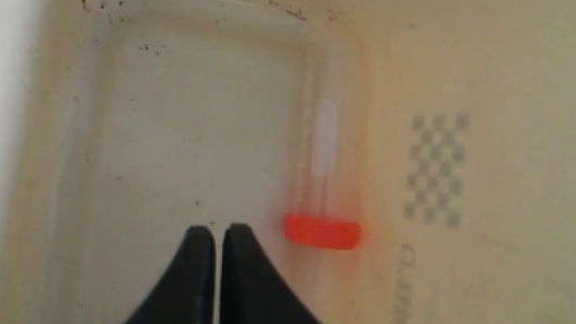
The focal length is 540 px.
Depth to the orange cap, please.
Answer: 25.4 centimetres
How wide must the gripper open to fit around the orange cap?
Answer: 1.5 centimetres
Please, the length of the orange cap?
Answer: 3.8 centimetres
